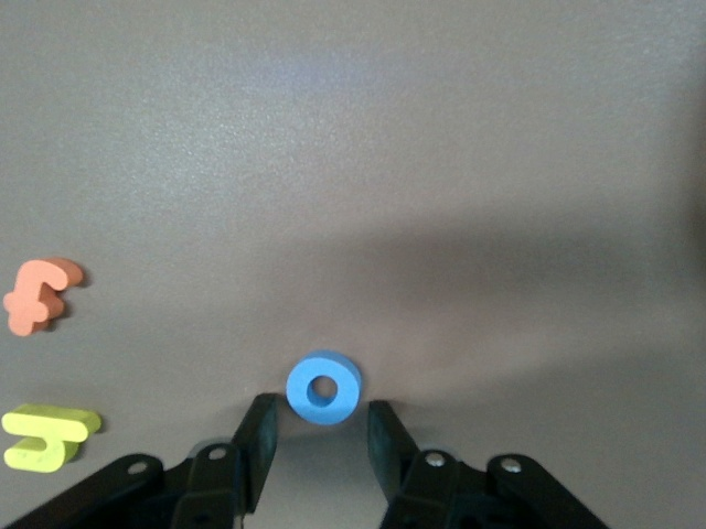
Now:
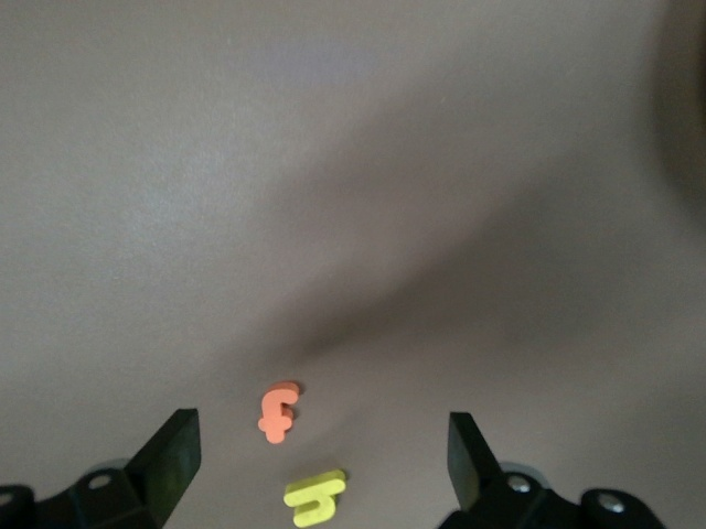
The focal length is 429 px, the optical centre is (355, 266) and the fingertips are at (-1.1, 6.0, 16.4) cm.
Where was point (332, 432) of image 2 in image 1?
[104, 357]
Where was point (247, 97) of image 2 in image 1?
out of view
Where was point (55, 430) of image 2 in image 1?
out of view
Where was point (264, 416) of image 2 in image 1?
[15, 291]
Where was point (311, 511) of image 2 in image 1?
[32, 452]
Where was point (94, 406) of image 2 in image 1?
out of view
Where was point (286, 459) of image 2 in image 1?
[28, 364]
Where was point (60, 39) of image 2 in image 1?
out of view
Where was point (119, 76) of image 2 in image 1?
out of view
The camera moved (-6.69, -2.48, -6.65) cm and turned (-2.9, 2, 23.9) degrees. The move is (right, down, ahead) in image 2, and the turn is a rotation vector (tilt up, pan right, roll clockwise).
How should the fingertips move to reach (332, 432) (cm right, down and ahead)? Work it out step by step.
In image 1: (104, 357)
Lens distortion: small
With the camera's turn undone = (104, 357) rotated by (2.9, -2, -23.9) degrees = (143, 434)
Parallax in x = 143 - 332 = -189 px
Pixels from centre = 143 - 355 = -212 px
Depth = (focal length × move right - pixels from centre × move ahead) / parallax = (429 × (-6.69) - (-212) × (-6.65)) / (-189) = (-2870.01 - 1409.8) / (-189) = -4279.81 / (-189) = 22.6 cm
Right of the camera = (x - centre x) × depth / focal length = (332 - 355) × 22.6 / 429 = -1.2 cm
Down from the camera = (y - centre y) × depth / focal length = (432 - 266) × 22.6 / 429 = 8.7 cm
From the fingertips = (right, down, depth) - fingertips = (-1.2, 8.7, 22.6) - (-1.1, 6.0, 16.4) = (-0.1, 2.7, 6.2) cm
Between the fingers? no
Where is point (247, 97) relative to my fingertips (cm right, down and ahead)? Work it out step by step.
In image 1: out of view, so can't triangulate
Depth by eye ≈ 18.9 cm
Right of the camera = (x - centre x) × depth / focal length = (247 - 355) × 18.9 / 429 = -4.8 cm
Down from the camera = (y - centre y) × depth / focal length = (97 - 266) × 18.9 / 429 = -7.4 cm
From the fingertips = (right, down, depth) - fingertips = (-4.8, -7.4, 18.9) - (-1.1, 6.0, 16.4) = (-3.7, -13.4, 2.5) cm
Between the fingers? no
